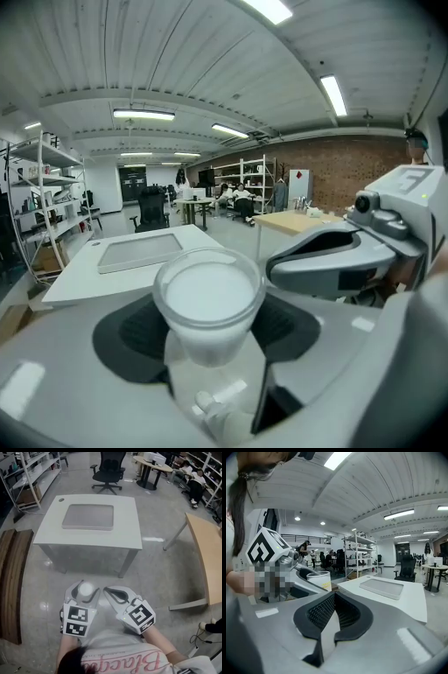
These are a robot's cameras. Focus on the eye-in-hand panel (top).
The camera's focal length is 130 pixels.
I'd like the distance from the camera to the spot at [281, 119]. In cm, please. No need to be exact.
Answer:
213
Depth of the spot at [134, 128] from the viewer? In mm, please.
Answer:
2122
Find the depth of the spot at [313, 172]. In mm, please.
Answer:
2457
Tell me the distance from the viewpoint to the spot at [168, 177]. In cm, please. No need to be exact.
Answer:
450
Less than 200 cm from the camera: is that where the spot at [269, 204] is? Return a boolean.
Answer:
False
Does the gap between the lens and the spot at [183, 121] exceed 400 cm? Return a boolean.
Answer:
False
